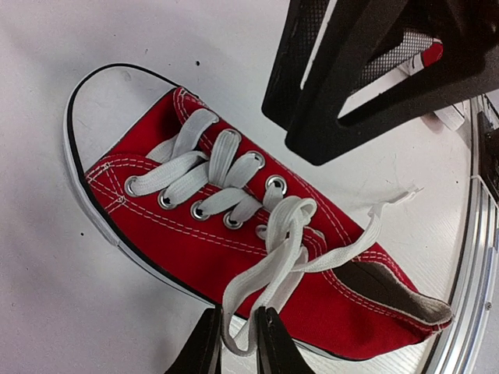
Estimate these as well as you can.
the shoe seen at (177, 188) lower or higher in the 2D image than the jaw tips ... higher
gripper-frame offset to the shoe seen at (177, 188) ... 1.2 inches to the left; 1.4 inches up; 1.6 inches forward
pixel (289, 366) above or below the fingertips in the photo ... below
